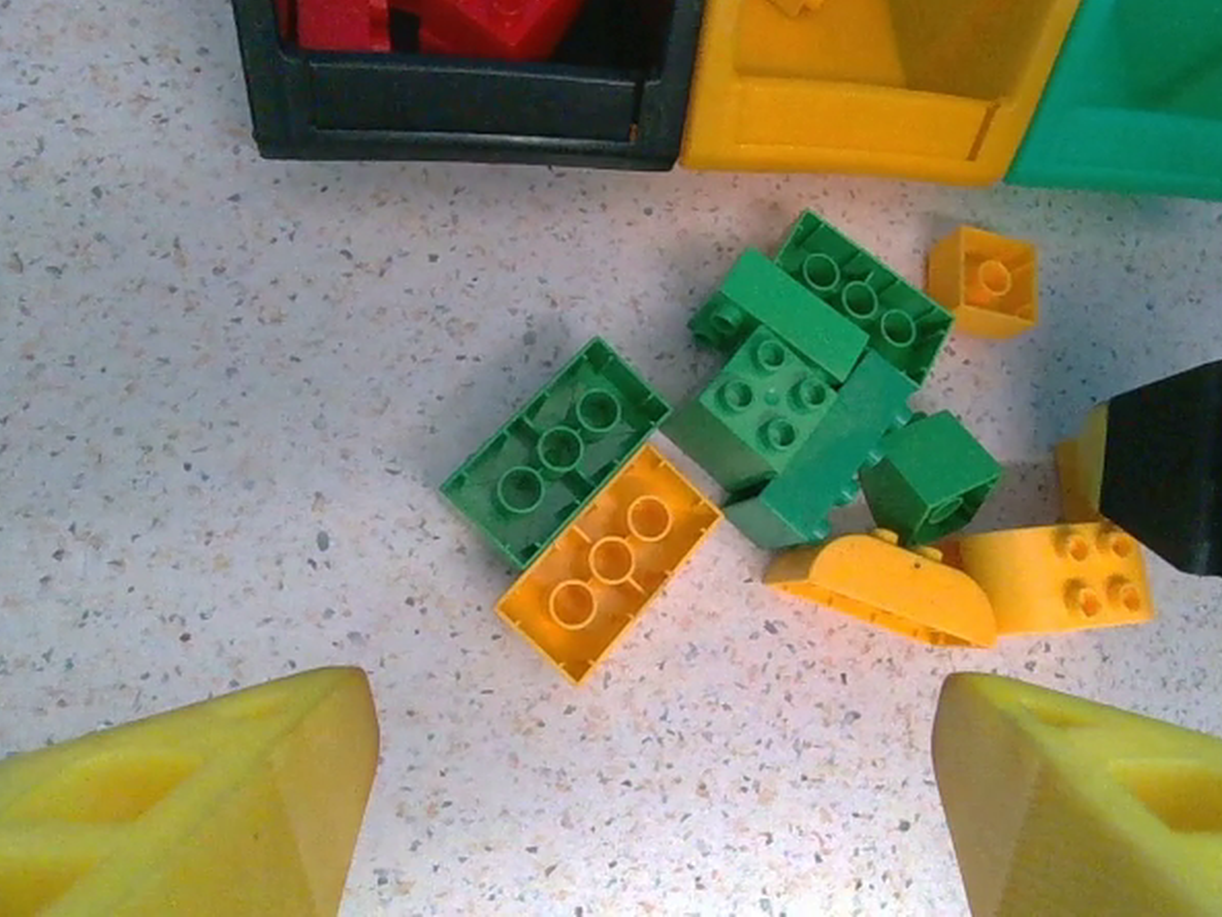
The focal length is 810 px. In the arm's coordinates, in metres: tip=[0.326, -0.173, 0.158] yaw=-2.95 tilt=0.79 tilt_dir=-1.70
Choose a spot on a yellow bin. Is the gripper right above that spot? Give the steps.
Yellow bin: pixel (942, 75)
Spot straight below the gripper: (500, 673)
Gap right in the image ≈ 0.145 m
Gap up in the image ≈ 0.209 m
Image right, in the arm's axes = (cos(yaw), sin(yaw)) = (cos(-2.95), sin(-2.95)) = (-0.982, -0.190)
Image up, in the arm's axes = (-sin(yaw), cos(yaw)) = (0.190, -0.982)
Move = gap right · image right + gap up · image up = 0.145 · (-0.982, -0.190) + 0.209 · (0.190, -0.982) = (-0.103, -0.233) m
New position = tip + move = (0.326, -0.173) + (-0.103, -0.233) = (0.223, -0.406) m
Distance to move = √((-0.103)² + (-0.233)²) = 0.255 m
Lined up (within 0.02 m)? 0.255 ≥ 0.02, so no
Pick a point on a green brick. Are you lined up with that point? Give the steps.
Green brick: pixel (525, 484)
Spot straight below the gripper: (500, 673)
Gap right in the image ≈ 0.003 m
Gap up in the image ≈ 0.051 m
Image right, in the arm's axes = (cos(yaw), sin(yaw)) = (cos(-2.95), sin(-2.95)) = (-0.982, -0.190)
Image up, in the arm's axes = (-sin(yaw), cos(yaw)) = (0.190, -0.982)
Move = gap right · image right + gap up · image up = 0.003 · (-0.982, -0.190) + 0.051 · (0.190, -0.982) = (0.007, -0.051) m
New position = tip + move = (0.326, -0.173) + (0.007, -0.051) = (0.333, -0.224) m
Distance to move = √(0.007² + (-0.051)²) = 0.051 m
Lined up (within 0.02 m)? 0.051 ≥ 0.02, so no
